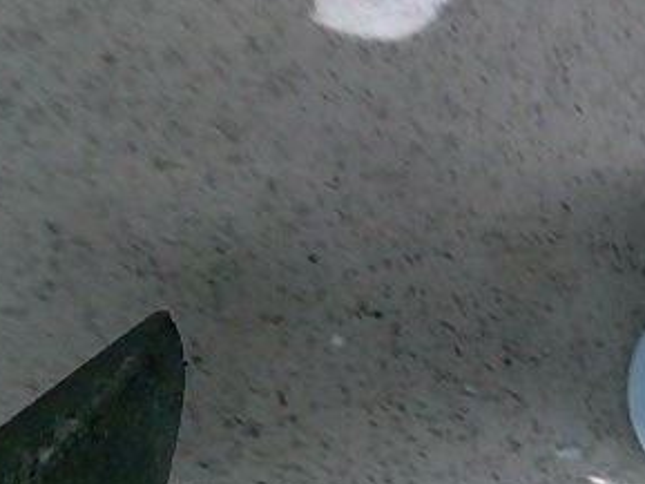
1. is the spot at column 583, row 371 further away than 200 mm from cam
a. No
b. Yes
b.
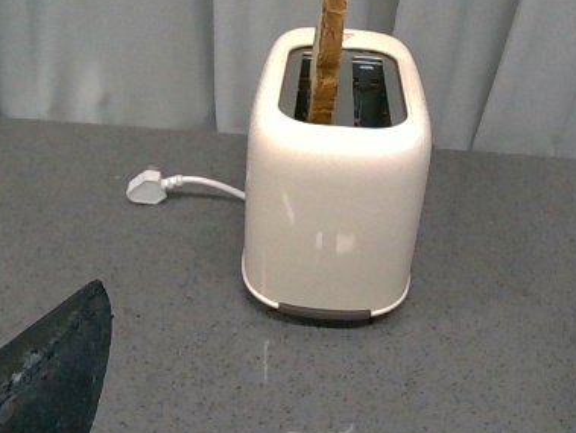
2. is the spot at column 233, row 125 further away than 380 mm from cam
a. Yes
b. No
a.
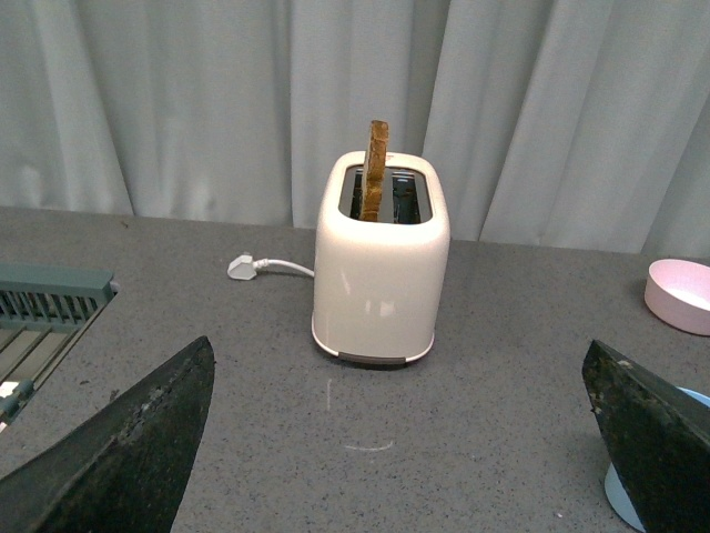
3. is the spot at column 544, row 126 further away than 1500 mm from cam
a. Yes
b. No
b.
